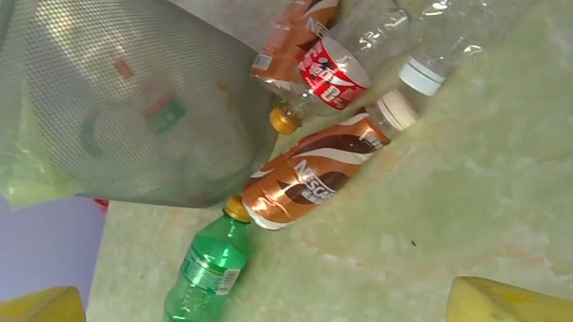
### In the wrist camera image, does the red label need to be moved right or left to be at the white cap near (422, 77)? Answer in JSON.
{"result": "right"}

### Looking at the picture, would you say the brown coffee-drink bottle is left or right of the white cap near (422, 77)? Answer in JSON.
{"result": "left"}

### Does a forward translation of 100 millimetres carry the gripper's fingertips past the point level with the white cap near (422, 77)? Answer in JSON.
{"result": false}

### Within the camera frame, is the red label situated up or down from the brown coffee-drink bottle? Answer in JSON.
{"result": "up"}

